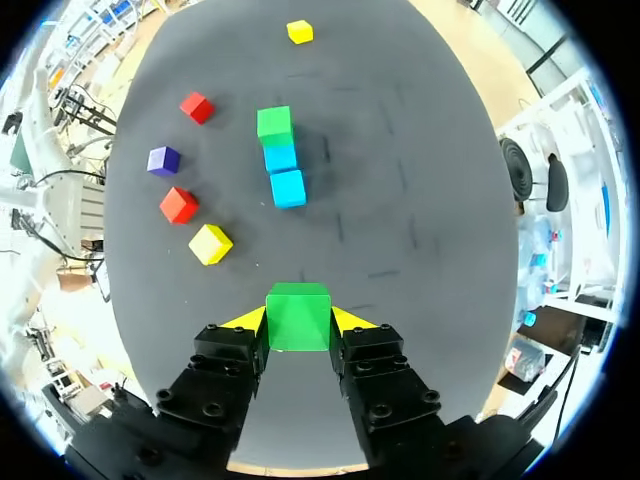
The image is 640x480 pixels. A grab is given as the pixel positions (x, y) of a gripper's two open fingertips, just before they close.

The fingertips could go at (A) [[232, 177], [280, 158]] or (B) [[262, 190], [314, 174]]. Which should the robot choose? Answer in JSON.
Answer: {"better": "B", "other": "misses"}

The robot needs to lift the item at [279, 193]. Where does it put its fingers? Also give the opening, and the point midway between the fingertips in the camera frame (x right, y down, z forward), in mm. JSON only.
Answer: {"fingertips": [[267, 196], [315, 188]], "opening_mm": 51, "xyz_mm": [-16, -42, 217]}

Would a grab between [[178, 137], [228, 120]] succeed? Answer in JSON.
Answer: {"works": false, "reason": "slips"}

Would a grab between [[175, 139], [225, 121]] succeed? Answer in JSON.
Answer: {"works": false, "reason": "slips"}

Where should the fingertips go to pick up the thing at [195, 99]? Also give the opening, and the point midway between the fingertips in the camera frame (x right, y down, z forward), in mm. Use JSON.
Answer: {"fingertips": [[187, 127], [210, 96]], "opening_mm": 55, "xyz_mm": [-146, -166, 226]}

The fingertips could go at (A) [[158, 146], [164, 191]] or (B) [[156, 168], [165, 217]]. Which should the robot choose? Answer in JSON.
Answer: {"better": "A", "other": "finger_hits_object"}

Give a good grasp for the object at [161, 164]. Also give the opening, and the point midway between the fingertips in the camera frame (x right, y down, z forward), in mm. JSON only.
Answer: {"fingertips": [[160, 183], [173, 145]], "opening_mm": 54, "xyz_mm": [-186, -92, 226]}

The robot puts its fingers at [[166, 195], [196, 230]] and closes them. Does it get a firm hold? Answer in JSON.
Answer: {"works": true}

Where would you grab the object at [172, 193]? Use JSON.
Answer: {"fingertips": [[173, 184], [198, 227]]}

